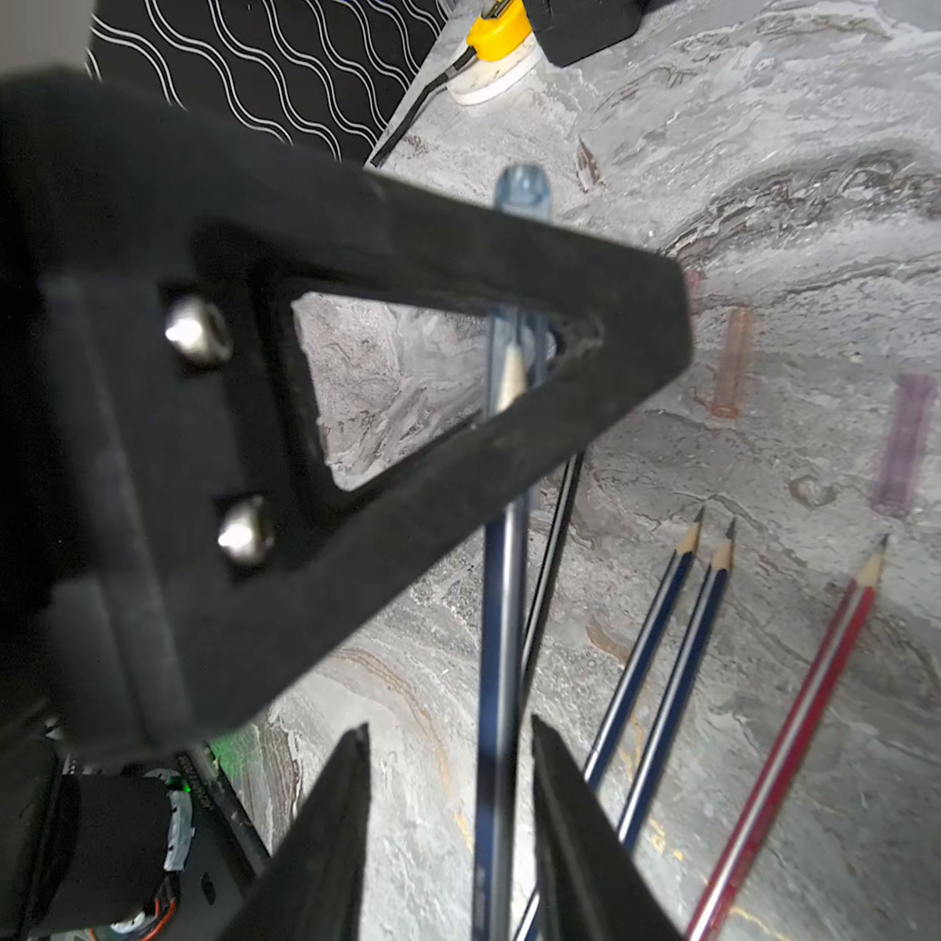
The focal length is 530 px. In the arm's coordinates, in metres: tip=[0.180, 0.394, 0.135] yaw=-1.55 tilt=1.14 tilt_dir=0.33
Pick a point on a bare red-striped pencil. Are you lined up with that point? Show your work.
Bare red-striped pencil: pixel (778, 772)
Where the gripper would land if lowered straight down: (457, 760)
Gap right in the image ≈ 0.039 m
Gap up in the image ≈ 0.005 m, ignoring height (the point only appears below the landing spot because of the viewpoint)
Image right, in the arm's axes = (cos(yaw), sin(yaw)) = (cos(-1.55), sin(-1.55)) = (0.021, -1.000)
Image up, in the arm's axes = (-sin(yaw), cos(yaw)) = (1.000, 0.021)
Move = gap right × image right + gap up × image up = 0.039 × (0.021, -1.000) + 0.005 × (1.000, 0.021) = (0.006, -0.039) m
Target = tip + move = (0.180, 0.394) + (0.006, -0.039) = (0.186, 0.355) m
Distance to move = √(0.006² + (-0.039)²) = 0.039 m
Lined up (within 0.02 m)? 0.039 ≥ 0.02, so no
